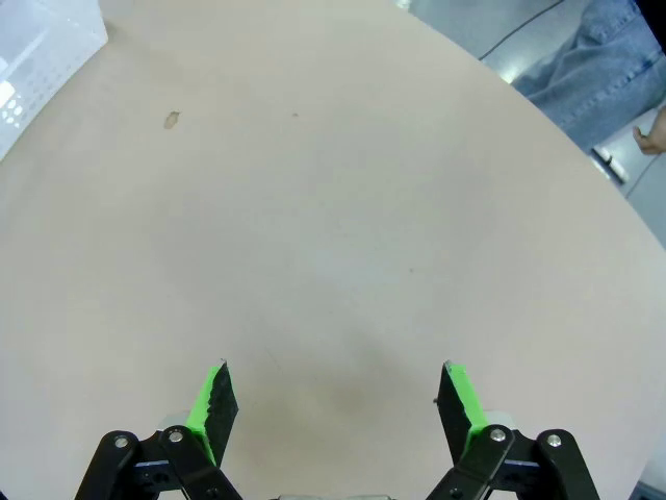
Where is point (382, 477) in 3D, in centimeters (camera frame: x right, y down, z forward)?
(3.5, 15.4, 23.9)

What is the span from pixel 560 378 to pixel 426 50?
315 millimetres

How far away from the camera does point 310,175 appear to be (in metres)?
0.268

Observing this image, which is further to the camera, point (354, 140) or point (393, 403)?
point (354, 140)

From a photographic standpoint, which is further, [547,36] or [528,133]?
[547,36]

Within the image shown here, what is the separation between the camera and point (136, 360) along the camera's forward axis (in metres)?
0.230

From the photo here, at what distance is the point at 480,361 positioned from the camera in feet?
0.864

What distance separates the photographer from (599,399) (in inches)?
10.81

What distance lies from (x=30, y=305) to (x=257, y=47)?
279 mm

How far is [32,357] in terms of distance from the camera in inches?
8.48

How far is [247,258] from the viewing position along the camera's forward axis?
0.252 metres

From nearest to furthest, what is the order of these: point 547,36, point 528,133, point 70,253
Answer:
point 70,253
point 528,133
point 547,36

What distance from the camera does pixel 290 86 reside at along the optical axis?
27.8 centimetres

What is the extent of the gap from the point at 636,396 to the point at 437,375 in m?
0.247

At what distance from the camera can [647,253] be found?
0.311 m

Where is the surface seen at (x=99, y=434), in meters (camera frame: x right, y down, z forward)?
(-0.169, 0.124, 0.215)

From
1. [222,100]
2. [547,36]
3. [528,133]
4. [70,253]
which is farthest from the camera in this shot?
[547,36]

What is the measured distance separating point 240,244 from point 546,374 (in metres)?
0.263

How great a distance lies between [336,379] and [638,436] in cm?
34.4

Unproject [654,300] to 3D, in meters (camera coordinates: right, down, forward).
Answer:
(0.349, 0.041, 0.303)

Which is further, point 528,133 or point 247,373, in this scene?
point 528,133

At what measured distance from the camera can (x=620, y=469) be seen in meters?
0.269

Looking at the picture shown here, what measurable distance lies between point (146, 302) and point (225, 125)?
0.142 metres
